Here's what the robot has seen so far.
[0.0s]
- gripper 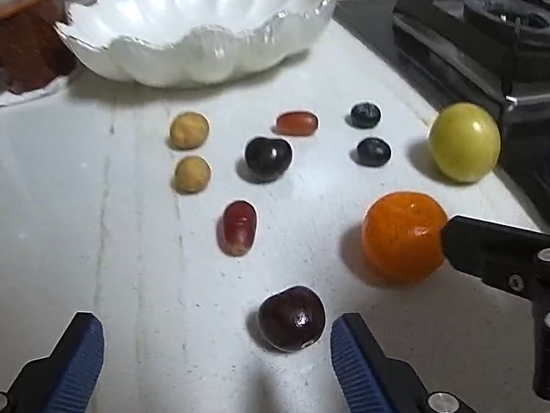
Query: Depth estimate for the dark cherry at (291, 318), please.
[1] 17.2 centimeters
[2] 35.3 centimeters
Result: 1
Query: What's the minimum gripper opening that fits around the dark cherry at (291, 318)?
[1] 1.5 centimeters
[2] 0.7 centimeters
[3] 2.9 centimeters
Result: 3
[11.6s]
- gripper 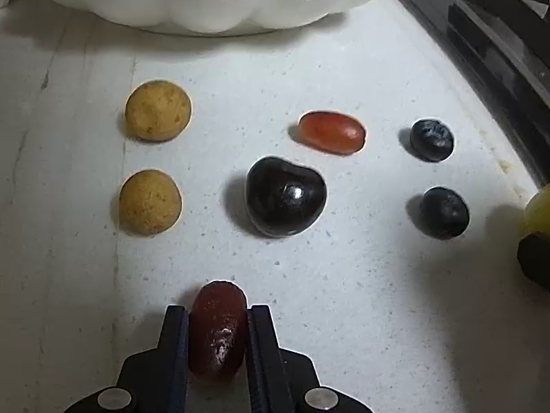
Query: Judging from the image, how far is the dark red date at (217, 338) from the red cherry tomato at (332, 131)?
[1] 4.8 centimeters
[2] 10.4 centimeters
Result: 2
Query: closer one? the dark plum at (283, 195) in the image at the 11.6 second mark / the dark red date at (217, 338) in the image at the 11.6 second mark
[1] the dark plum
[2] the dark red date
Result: 2
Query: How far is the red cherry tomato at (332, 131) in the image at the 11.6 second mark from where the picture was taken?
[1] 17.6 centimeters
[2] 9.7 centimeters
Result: 1
